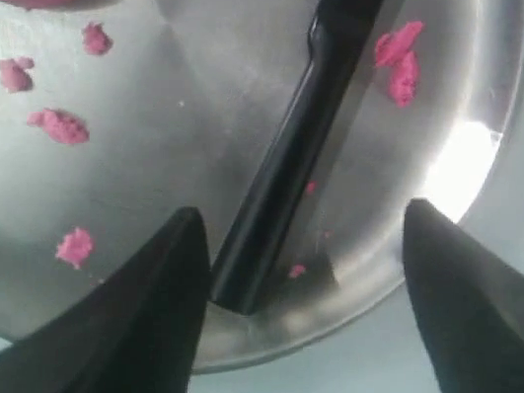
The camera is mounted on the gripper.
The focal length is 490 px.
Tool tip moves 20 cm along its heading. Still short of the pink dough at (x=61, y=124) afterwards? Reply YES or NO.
NO
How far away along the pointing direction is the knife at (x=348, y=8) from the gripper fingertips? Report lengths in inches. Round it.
3
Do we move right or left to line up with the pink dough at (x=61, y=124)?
left
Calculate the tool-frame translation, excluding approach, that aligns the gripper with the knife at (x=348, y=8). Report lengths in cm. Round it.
2 right; 5 up
